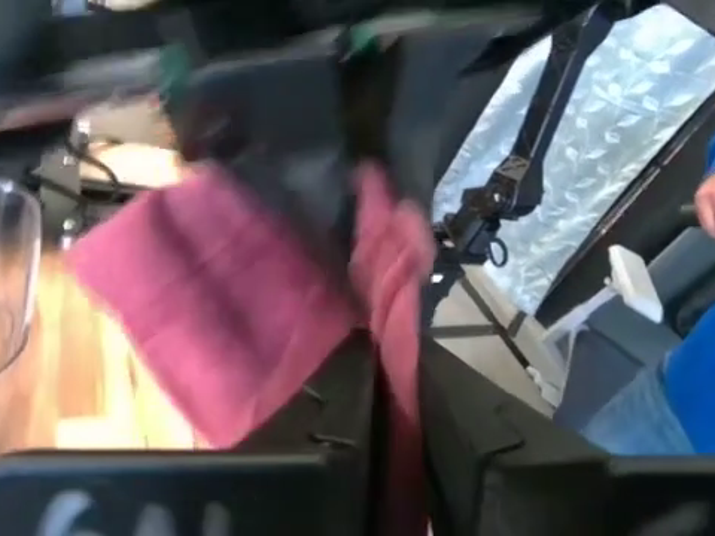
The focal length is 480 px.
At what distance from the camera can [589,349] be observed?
1.534m

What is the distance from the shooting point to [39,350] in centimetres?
37.0

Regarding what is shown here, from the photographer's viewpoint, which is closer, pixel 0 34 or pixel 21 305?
pixel 0 34

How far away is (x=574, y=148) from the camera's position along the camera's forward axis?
2505 millimetres

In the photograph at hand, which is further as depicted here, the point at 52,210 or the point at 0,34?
the point at 52,210

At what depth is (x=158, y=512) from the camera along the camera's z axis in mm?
35

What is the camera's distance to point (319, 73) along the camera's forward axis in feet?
0.335

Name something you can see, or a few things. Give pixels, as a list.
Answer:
- maroon hat (386, 298)

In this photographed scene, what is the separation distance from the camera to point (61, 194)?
1.545 feet

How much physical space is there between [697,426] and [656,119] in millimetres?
2019

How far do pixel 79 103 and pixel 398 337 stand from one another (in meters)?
0.084

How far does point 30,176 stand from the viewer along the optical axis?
0.454 m

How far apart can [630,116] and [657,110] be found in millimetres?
113

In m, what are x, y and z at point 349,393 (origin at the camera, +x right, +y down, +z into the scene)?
(-0.001, 0.019, 0.073)

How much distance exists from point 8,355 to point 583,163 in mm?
2629

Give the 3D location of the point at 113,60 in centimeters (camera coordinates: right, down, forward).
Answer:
(-5.3, -4.5, 10.3)

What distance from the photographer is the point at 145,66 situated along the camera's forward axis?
106 mm

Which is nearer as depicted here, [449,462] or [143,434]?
[449,462]
